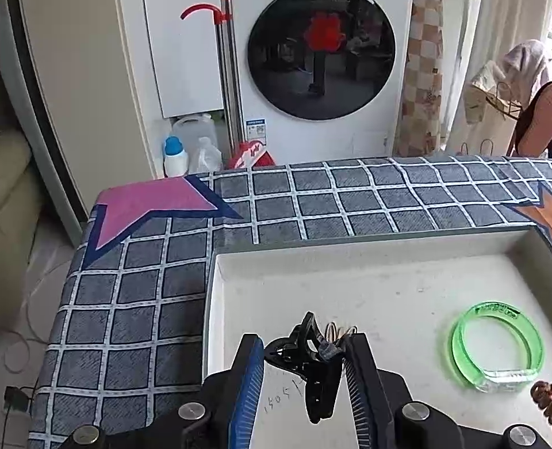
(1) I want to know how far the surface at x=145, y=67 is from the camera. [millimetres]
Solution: 937 mm
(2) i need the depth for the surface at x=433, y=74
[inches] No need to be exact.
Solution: 47 in
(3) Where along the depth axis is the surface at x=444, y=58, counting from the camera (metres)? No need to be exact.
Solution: 1.21 m
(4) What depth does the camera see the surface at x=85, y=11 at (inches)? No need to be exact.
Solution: 25 in
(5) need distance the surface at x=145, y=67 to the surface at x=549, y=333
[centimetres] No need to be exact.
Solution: 110 cm
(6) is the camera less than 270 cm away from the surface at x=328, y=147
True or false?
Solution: true
